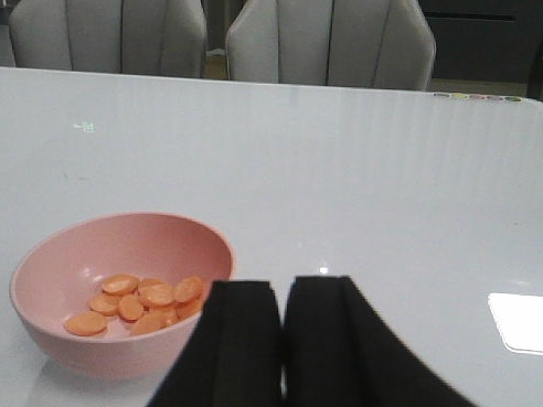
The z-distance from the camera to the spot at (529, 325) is 40.7 centimetres.
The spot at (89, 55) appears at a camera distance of 138.5 centimetres.
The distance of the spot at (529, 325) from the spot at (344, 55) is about 99.3 centimetres.
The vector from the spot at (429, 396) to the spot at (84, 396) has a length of 29.5 centimetres.
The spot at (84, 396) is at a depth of 32.7 centimetres.
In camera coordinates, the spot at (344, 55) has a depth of 129.4 centimetres.
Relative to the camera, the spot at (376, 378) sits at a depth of 8.2 centimetres.
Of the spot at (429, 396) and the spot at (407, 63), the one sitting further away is the spot at (407, 63).
